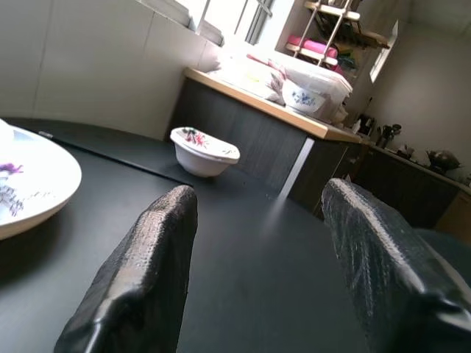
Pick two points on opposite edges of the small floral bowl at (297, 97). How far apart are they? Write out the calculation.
Actual size ≈ 10.8 cm
Endpoints: (281, 90), (319, 108)
Size in pixels = √((319 - 281)² + (108 - 90)²) = 42 px
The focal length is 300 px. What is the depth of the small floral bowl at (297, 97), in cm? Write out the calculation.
Distance = focal length × actual size / size in pixels = 300 × 10.8 / 42 = 77.1 cm
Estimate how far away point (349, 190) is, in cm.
8.8
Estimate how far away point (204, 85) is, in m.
0.80
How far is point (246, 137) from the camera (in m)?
0.75
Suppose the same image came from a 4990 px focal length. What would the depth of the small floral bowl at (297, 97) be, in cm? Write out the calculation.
Distance = focal length × actual size / size in pixels = 4990 × 10.8 / 42 = 1283.1 cm
